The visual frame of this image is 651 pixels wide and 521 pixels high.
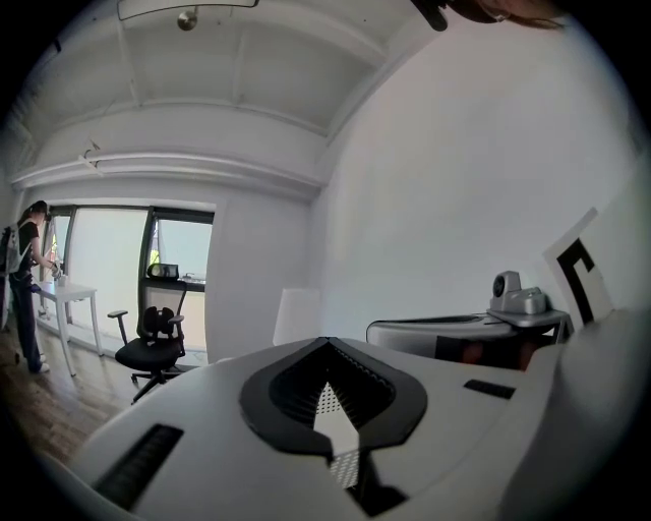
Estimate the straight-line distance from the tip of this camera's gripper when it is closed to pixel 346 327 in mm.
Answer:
934

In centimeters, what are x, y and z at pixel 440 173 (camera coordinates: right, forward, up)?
(44.6, 46.5, 33.9)

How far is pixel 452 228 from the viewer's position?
44.1 centimetres

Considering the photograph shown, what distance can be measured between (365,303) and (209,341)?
5.297 ft

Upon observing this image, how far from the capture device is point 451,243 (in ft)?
1.457

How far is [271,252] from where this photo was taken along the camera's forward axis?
159.7cm

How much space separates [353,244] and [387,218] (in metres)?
0.292

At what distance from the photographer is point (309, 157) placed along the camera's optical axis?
1725 mm

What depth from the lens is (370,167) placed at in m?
0.843

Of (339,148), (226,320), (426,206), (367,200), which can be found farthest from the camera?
(226,320)

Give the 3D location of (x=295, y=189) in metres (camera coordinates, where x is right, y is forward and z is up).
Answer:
(-0.314, 1.497, 0.740)

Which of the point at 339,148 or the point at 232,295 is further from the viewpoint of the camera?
the point at 232,295

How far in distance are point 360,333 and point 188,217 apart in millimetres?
2102

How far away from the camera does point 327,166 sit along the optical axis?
1427 millimetres

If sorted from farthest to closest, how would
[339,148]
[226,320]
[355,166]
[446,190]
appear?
[226,320] > [339,148] > [355,166] > [446,190]

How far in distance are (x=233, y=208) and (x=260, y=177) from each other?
45.0 cm

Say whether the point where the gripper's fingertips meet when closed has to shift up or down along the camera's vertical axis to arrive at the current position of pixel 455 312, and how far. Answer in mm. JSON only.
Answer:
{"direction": "down", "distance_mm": 121}

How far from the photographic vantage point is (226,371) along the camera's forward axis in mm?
62

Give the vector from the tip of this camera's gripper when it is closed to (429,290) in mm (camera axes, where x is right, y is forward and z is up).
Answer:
(381, 396, -58)

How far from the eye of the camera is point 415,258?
57.3 cm

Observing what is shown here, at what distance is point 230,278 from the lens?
1.408 metres

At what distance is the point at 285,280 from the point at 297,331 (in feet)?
4.299

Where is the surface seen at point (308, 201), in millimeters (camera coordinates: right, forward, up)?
(-205, 1774, 709)

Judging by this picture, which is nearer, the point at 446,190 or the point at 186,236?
the point at 446,190

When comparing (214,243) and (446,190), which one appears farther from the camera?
(214,243)

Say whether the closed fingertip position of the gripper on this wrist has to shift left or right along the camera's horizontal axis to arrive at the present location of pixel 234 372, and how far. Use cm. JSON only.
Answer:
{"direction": "left", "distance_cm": 5.6}

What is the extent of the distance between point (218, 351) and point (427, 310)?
1.892 meters
